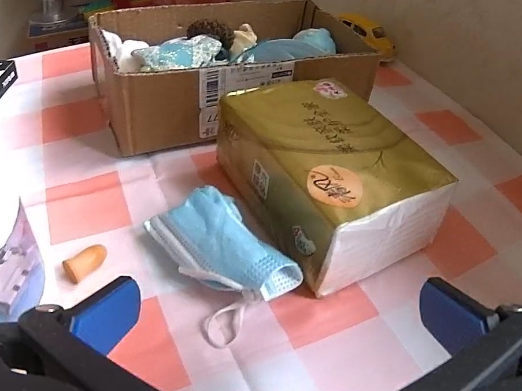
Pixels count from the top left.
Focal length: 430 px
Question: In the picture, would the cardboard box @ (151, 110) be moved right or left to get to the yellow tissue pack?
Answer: right

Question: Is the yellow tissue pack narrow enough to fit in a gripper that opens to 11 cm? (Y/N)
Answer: N

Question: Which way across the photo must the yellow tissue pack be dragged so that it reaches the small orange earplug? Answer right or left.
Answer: left

